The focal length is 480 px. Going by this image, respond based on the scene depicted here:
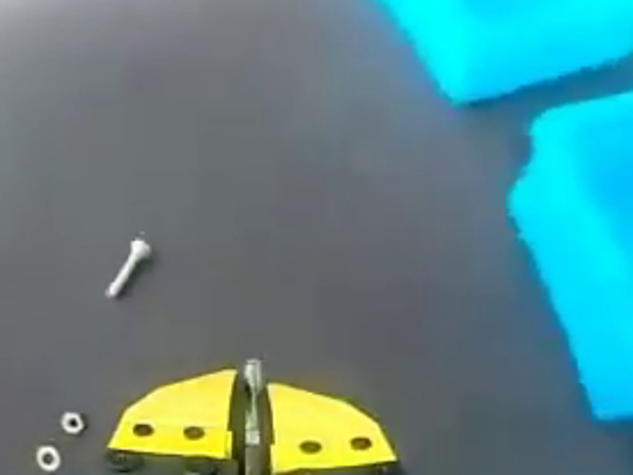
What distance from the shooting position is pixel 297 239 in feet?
0.631

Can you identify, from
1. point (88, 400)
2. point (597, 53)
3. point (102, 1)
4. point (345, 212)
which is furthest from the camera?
point (102, 1)

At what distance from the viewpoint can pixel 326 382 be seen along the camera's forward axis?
170 millimetres

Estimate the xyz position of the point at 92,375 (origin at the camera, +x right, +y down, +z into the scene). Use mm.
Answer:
(-81, 55, 165)

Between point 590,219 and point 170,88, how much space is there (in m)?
0.192

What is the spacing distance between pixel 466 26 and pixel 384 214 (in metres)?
0.087

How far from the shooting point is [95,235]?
188 mm

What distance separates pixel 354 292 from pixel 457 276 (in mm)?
42

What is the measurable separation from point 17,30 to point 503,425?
0.326 metres

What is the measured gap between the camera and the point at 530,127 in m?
0.220

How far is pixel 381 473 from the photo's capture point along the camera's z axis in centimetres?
7.3

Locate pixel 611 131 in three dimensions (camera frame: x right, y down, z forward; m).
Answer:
(0.124, -0.038, 0.173)

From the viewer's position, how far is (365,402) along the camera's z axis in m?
0.168

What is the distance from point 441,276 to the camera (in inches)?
7.40

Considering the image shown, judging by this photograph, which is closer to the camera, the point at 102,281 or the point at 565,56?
the point at 102,281

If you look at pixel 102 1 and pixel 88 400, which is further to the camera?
pixel 102 1

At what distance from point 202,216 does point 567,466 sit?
0.588ft

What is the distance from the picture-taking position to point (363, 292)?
0.185 m

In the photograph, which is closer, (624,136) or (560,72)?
(624,136)

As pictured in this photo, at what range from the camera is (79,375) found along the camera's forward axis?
164mm

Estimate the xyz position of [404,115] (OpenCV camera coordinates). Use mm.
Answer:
(42, -55, 219)

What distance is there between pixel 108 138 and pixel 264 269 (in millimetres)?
97

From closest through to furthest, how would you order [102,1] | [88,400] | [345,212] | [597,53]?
[88,400], [345,212], [597,53], [102,1]
